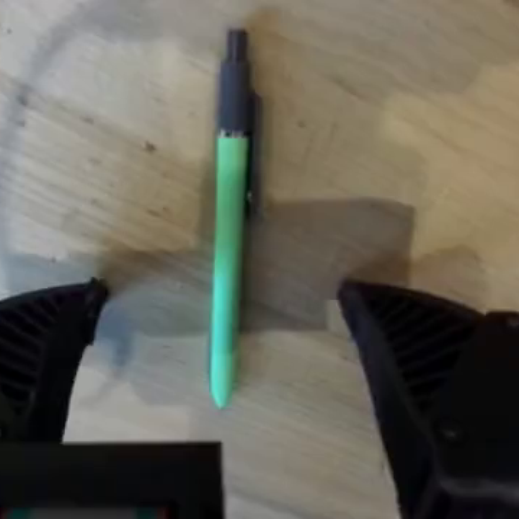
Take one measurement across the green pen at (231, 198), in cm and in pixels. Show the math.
True size ≈ 14.0 cm
Edge pixels: (223, 407), (239, 30)
Apparent size = sqrt((239 - 223)^2 + (407 - 30)^2) = 377 px
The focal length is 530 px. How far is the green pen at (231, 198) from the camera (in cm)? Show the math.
Distance = focal length * true size / apparent size = 530 * 14.0 / 377 = 19.7 cm
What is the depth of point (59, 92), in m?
0.177
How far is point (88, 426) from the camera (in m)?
0.231
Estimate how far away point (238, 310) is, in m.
0.210
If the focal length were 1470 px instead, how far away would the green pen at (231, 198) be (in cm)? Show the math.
Distance = focal length * true size / apparent size = 1470 * 14.0 / 377 = 54.6 cm
